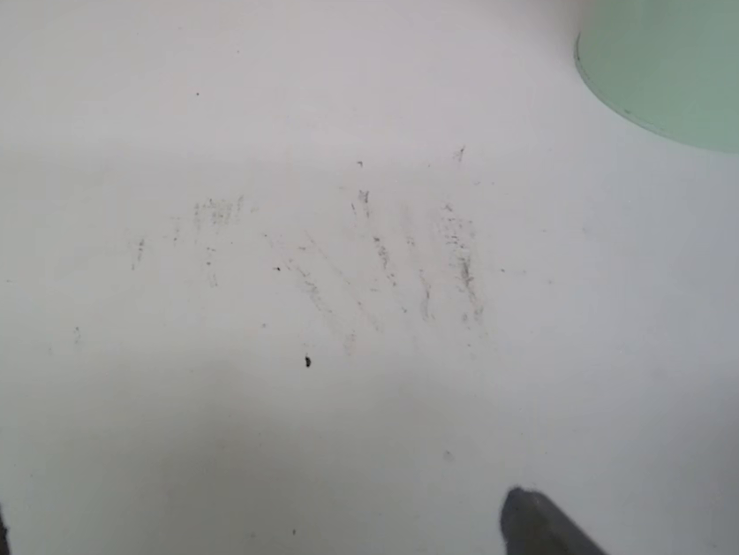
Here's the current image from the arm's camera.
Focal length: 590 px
Q1. At what distance from the camera does the spot at pixel x=633, y=102 appear?
A1. 27.0 cm

Q2. What is the distance between the camera and the spot at pixel x=710, y=150?
A2. 26.9 cm

Q3. What's the length of the vector from the spot at pixel x=17, y=407 to the spot at pixel x=710, y=150?
A3. 28.2 cm

Q4. From the camera's point of view, is the spot at pixel x=17, y=407 or the spot at pixel x=663, y=309 farther away?
A4. the spot at pixel x=663, y=309

Q5. How far back from the lens is the spot at pixel x=59, y=450?
A5. 18.3 cm

Q6. Tell me the distance between the spot at pixel x=663, y=309 and the spot at pixel x=633, y=102.
A6. 9.2 cm

